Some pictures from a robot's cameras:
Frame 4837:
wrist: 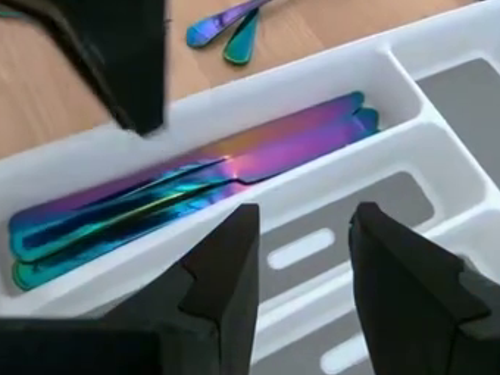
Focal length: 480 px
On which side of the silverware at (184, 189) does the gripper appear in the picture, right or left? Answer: right
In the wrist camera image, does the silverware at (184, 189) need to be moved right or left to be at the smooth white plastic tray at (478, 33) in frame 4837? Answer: right
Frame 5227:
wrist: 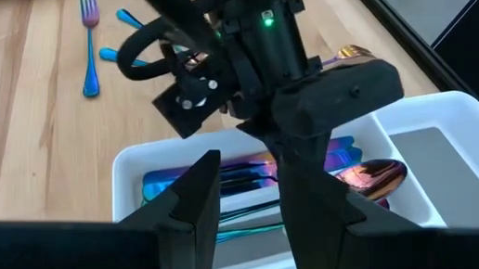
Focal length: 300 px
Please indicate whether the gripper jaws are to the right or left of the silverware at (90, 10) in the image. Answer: right
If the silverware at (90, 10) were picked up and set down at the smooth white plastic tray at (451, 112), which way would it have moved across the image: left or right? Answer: right
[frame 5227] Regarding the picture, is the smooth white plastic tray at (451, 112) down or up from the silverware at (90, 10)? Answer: down
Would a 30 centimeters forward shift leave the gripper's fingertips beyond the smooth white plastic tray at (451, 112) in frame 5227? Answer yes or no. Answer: yes
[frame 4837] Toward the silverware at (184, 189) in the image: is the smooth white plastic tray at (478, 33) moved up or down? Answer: down
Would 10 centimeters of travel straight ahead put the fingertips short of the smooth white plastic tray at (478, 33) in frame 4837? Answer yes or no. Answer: yes
